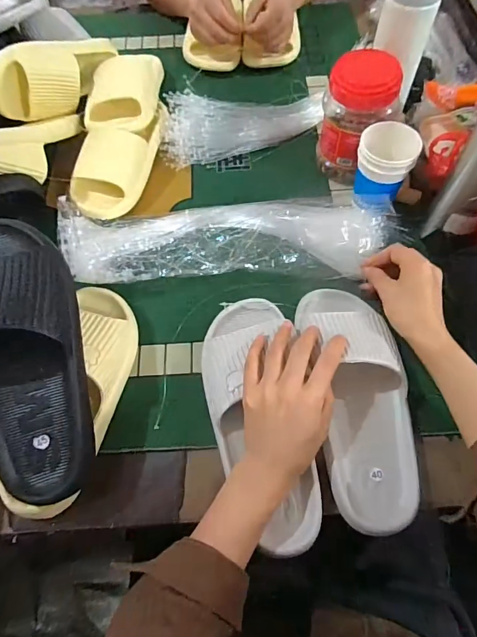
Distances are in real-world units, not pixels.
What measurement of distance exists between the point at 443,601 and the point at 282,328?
37.3cm

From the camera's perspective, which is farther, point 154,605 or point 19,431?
point 19,431

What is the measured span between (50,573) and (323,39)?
113.7 centimetres

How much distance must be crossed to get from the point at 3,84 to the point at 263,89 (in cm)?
37.8

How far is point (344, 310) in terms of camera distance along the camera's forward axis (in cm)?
45.0

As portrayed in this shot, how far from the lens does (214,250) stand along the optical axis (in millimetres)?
517

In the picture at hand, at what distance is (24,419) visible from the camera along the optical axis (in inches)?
14.50

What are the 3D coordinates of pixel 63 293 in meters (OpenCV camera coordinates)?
(-0.169, -0.023, 0.389)

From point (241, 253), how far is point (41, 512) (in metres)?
0.354

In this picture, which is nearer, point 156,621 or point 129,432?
point 156,621

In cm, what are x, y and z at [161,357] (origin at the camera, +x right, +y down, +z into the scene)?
(-9.1, 4.7, 47.1)

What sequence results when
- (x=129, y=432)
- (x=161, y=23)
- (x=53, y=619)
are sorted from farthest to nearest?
(x=161, y=23) > (x=53, y=619) > (x=129, y=432)

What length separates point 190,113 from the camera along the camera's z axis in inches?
25.16

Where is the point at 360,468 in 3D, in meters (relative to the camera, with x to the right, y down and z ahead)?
(0.121, 0.149, 0.386)

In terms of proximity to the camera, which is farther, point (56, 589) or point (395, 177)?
point (56, 589)

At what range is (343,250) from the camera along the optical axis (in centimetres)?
48.7

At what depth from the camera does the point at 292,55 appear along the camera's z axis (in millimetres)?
742

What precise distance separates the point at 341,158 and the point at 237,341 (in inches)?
12.61

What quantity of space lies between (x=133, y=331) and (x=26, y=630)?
1.908 feet

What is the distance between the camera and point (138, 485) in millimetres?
398

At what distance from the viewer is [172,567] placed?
30.5 centimetres

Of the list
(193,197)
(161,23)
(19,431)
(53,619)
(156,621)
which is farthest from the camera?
(161,23)

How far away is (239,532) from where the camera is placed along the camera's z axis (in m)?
0.321
